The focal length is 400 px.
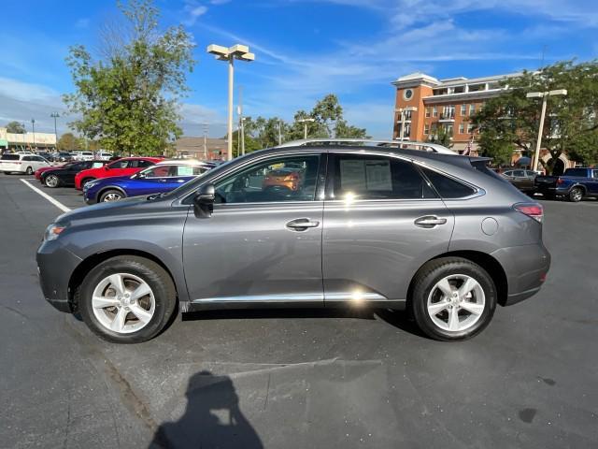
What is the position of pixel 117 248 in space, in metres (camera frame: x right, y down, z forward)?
(-1.52, 0.20, 3.30)

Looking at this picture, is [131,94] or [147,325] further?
[131,94]

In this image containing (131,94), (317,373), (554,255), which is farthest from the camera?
(131,94)

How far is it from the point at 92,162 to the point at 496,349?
2127 cm

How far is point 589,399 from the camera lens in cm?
279

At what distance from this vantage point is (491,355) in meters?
3.39

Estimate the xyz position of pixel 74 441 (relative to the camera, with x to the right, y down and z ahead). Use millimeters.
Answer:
(-1320, 1271, 2320)

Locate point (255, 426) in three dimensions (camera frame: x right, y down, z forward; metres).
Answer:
(-0.27, 1.26, 2.48)

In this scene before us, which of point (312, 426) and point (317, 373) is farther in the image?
point (317, 373)

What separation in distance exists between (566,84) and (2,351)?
3662cm

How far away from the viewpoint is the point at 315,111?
131ft

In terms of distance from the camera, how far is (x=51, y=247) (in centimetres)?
335

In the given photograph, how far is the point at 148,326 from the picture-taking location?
345 cm

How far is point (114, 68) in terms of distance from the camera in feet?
68.7

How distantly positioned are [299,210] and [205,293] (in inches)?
42.6

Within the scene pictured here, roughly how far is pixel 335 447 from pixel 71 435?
1.58 meters

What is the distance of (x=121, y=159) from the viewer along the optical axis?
1689 cm

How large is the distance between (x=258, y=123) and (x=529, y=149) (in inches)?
1814

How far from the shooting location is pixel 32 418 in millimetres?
2488

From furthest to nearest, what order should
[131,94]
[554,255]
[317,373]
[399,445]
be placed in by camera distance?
1. [131,94]
2. [554,255]
3. [317,373]
4. [399,445]

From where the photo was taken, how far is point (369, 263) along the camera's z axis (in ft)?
11.1

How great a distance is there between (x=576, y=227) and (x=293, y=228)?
35.8 feet

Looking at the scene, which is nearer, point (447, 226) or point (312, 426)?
point (312, 426)
